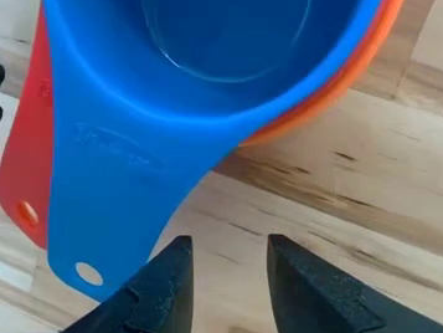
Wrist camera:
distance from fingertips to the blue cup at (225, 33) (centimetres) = 7.0
